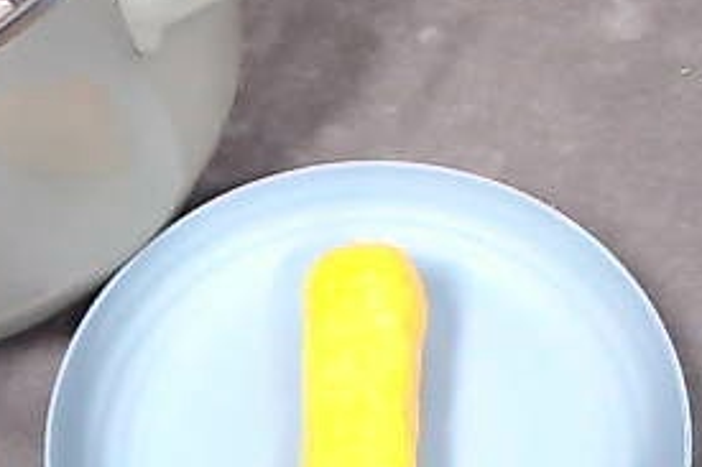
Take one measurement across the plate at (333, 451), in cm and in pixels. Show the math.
True size ≈ 20.1 cm
Endpoints: (44, 451), (693, 451)
Size in pixels = 693 - 44 = 649 px
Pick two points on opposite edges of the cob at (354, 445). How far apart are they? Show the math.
True size ≈ 3.5 cm
Endpoints: (302, 444), (416, 448)
Size in pixels = sqrt((416 - 302)^2 + (448 - 444)^2) = 114 px
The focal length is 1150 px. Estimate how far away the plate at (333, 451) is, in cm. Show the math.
Distance from the camera = focal length * true size / size in pixels = 1150 * 20.1 / 649 = 35.6 cm
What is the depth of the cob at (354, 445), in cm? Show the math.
Distance from the camera = focal length * true size / size in pixels = 1150 * 3.5 / 114 = 35.3 cm
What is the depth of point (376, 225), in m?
0.411
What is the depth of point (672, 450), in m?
0.346
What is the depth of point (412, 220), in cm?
40.8
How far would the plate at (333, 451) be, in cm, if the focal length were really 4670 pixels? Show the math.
Distance from the camera = focal length * true size / size in pixels = 4670 * 20.1 / 649 = 144.6 cm
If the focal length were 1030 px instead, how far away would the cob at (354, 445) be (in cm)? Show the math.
Distance from the camera = focal length * true size / size in pixels = 1030 * 3.5 / 114 = 31.6 cm
